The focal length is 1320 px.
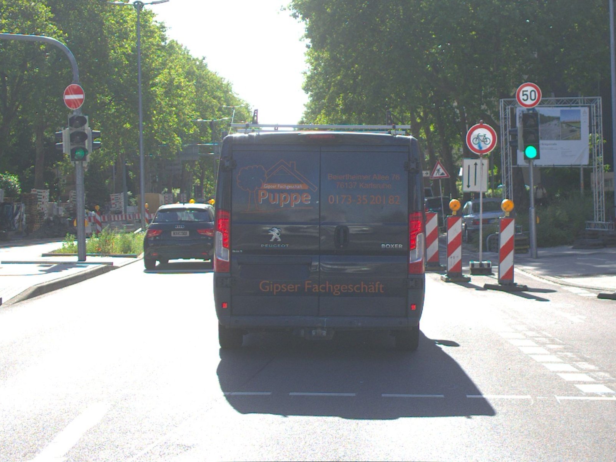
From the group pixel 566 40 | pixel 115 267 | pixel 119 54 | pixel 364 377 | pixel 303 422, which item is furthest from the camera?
pixel 119 54

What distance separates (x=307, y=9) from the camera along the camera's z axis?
52.3 meters

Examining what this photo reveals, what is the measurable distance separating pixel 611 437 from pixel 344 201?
4.14 m

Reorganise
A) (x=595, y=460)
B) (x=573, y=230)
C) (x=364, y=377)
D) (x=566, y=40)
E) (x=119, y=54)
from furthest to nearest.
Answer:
(x=119, y=54) → (x=566, y=40) → (x=573, y=230) → (x=364, y=377) → (x=595, y=460)

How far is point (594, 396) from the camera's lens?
1058 cm

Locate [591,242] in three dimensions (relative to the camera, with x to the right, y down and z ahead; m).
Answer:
(7.38, 0.30, 34.22)

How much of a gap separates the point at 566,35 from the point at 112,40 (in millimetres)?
35898

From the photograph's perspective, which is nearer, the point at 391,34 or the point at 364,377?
the point at 364,377

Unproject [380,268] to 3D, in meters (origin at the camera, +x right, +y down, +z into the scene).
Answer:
(0.67, 0.35, 12.14)

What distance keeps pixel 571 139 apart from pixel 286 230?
23.6 m

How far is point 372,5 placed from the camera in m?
54.3

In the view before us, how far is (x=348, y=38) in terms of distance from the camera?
48.2m

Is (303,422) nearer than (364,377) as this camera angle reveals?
Yes

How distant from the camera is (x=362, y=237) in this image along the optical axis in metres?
12.1

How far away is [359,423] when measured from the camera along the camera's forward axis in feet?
30.2

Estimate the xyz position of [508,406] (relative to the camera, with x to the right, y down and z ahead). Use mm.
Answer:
(1514, 1315, 9950)

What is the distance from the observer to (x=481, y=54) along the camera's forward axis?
49550 millimetres

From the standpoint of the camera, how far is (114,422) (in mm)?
9104

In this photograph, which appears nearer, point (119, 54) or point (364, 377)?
point (364, 377)

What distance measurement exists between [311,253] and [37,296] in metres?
9.47

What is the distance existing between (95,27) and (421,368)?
65.9 meters

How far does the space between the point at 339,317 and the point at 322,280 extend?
0.37m

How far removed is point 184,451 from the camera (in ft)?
27.4
